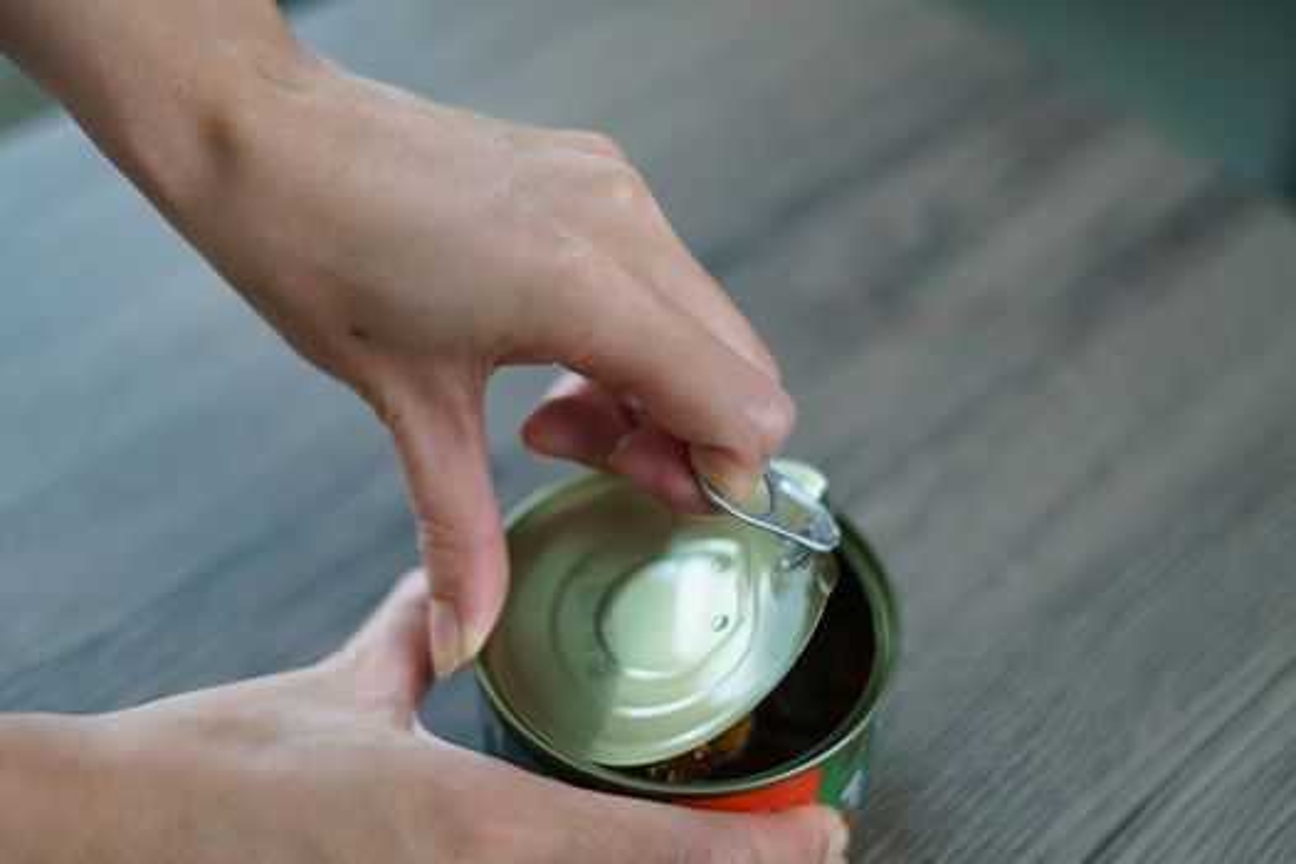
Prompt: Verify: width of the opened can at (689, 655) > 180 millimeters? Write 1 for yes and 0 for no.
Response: 0

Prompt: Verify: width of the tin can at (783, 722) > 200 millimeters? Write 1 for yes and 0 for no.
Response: 0

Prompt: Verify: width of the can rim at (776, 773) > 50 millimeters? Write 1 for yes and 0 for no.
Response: 1

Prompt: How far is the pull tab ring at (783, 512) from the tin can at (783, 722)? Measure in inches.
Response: Looks like 1.8 inches.

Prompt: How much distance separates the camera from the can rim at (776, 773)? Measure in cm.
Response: 47.0 centimeters or so.

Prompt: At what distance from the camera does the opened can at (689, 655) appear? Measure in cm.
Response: 49.4 centimeters, roughly.

